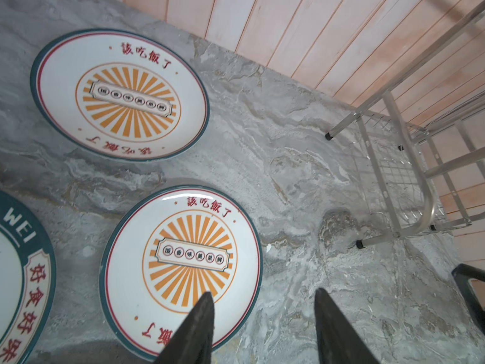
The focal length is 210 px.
What is the fingertip distance to the plate at pixel column 119, row 94? Reply in plain English. From the end effector fingertips to the plate at pixel column 119, row 94 it is 32.2 cm.
